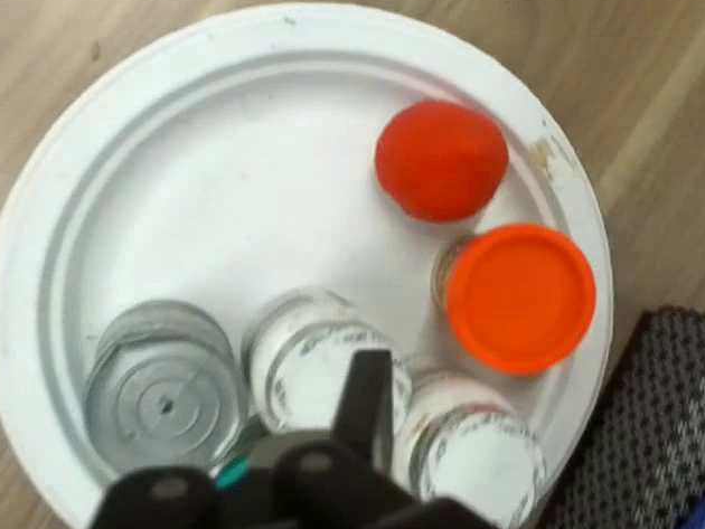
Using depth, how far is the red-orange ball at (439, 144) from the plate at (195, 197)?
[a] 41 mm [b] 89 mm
b
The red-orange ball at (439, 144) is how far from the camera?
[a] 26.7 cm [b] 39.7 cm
a
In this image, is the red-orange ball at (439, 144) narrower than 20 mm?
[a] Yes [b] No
b
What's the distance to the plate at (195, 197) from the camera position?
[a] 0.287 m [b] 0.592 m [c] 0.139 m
a
